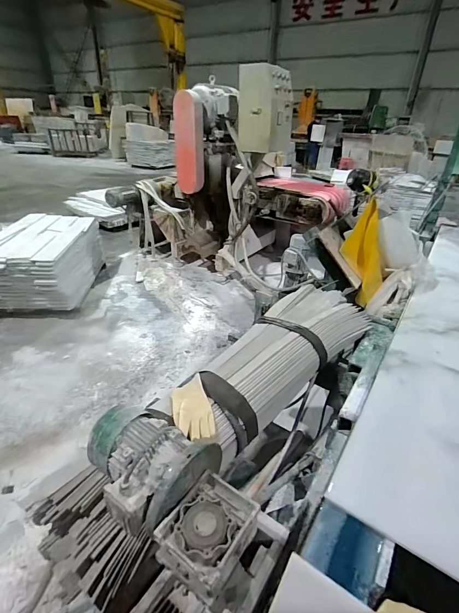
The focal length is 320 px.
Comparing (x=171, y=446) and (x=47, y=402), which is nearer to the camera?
(x=171, y=446)

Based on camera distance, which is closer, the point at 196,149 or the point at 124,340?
the point at 124,340

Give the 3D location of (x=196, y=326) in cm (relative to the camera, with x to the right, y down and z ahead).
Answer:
(-24.6, 14.8, 240.9)

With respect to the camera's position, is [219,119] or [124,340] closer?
[124,340]

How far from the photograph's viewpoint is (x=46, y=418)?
5.567 ft

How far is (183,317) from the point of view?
2.52m

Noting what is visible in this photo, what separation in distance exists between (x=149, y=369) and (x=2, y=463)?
2.739 ft

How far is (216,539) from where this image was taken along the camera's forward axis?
1.706ft

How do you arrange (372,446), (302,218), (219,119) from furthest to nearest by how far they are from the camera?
(302,218)
(219,119)
(372,446)

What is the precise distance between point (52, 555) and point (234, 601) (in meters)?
0.46

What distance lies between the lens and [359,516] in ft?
3.48

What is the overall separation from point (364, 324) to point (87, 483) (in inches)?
41.43

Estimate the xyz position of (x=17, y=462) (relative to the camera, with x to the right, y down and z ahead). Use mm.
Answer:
(-968, 711, 1483)

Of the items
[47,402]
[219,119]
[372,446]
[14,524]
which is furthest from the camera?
[219,119]

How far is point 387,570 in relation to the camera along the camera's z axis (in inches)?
21.99

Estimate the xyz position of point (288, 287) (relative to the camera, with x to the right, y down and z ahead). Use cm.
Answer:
(44.6, -14.3, 246.3)

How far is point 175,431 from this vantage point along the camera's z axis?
0.68 meters

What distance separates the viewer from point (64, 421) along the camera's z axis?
1698mm

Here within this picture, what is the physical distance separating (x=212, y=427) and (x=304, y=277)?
1657 millimetres

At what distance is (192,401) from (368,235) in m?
1.03

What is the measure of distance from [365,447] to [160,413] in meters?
0.65

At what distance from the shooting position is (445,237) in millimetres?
2185

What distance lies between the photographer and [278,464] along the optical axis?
3.131ft
